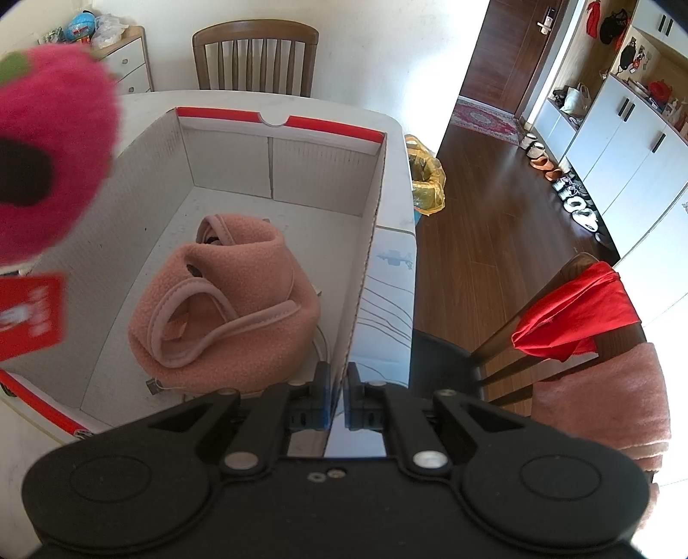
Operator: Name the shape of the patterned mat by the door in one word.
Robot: Rectangular
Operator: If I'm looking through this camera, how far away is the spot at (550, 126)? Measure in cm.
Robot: About 192.1cm
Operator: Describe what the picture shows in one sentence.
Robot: A black gripper is held over an open white box with red edges that contains a bundled pink fabric item, with wooden chairs, a row of shoes and white cabinets in the room beyond.
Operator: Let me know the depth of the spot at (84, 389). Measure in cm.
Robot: About 20.1cm
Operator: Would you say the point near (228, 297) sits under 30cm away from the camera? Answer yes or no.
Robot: Yes
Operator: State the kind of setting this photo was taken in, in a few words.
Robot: Inside a home
